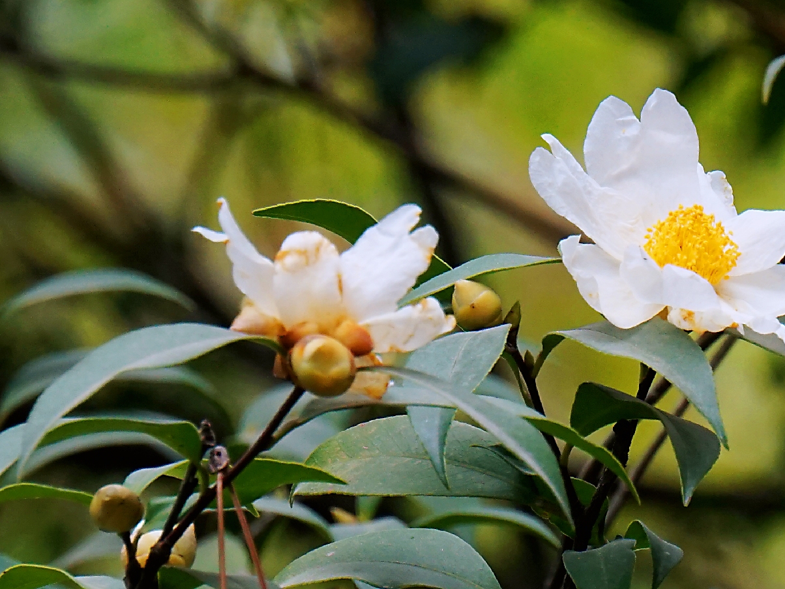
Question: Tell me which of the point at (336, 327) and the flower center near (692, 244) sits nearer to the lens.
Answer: It's the point at (336, 327).

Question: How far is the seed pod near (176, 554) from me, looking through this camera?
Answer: It's 0.327 metres away.

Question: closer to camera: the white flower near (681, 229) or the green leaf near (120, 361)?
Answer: That would be the green leaf.

